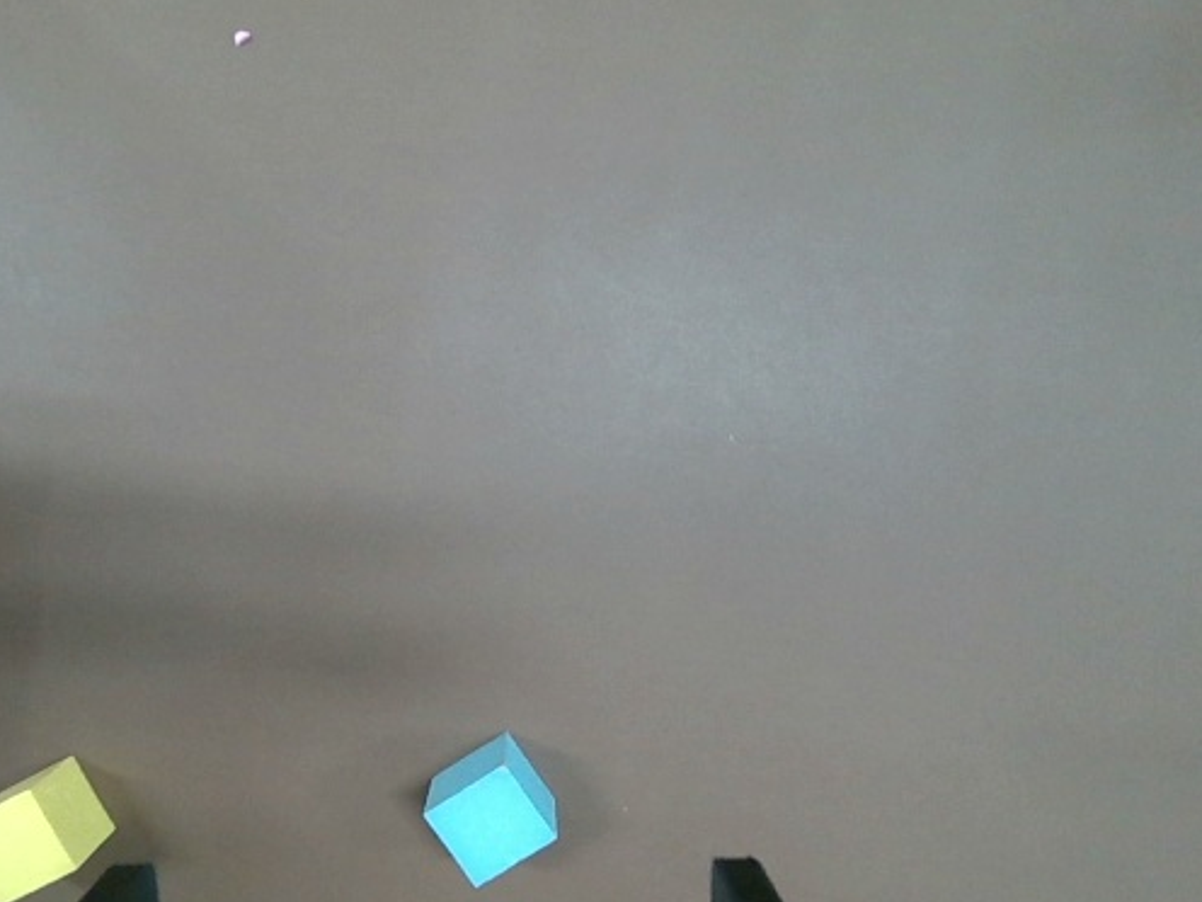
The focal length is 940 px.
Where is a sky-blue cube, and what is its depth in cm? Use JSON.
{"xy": [490, 813], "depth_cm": 57.6}
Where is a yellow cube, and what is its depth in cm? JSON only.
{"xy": [35, 832], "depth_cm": 58.4}
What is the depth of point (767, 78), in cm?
56.9
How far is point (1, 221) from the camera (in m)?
0.594
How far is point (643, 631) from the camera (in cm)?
61.7
